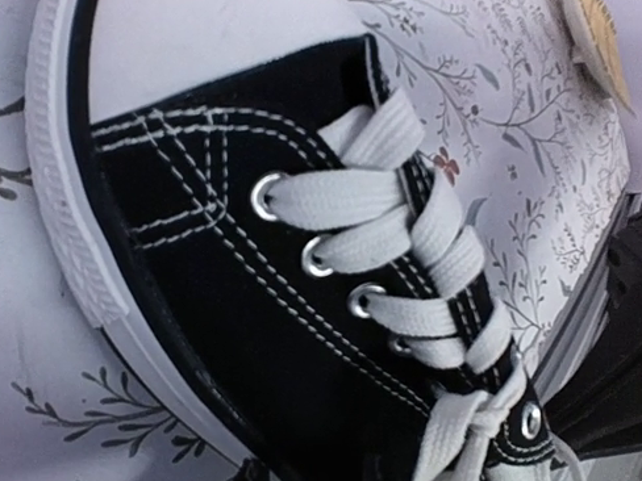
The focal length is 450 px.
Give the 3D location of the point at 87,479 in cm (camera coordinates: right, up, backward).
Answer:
(-5.4, -5.5, -8.4)

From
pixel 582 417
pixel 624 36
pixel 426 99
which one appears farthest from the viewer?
pixel 624 36

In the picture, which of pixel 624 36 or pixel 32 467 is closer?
pixel 32 467

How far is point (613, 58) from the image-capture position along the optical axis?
44.0cm

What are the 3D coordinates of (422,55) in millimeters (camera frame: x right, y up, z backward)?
(46, 83, -187)

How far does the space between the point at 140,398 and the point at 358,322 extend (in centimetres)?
5.5

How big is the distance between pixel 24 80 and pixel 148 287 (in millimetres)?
59

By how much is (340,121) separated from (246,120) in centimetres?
1.9

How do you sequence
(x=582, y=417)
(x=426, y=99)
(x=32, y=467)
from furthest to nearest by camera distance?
(x=426, y=99)
(x=582, y=417)
(x=32, y=467)

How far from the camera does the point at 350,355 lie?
96 millimetres

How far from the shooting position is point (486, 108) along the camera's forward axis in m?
0.22

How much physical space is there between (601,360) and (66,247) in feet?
0.50

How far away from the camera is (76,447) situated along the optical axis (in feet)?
0.28

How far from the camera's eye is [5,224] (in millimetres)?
80

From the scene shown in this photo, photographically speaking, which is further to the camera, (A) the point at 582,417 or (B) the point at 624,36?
(B) the point at 624,36

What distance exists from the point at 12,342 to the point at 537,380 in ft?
0.86

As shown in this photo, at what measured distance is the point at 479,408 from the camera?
0.302ft

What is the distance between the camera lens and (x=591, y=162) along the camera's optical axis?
0.35 metres

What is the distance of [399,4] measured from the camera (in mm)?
181

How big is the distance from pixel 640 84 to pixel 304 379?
25.38 inches

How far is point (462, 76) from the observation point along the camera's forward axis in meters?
0.21

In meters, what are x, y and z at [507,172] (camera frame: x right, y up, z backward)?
(0.101, 0.037, -0.227)
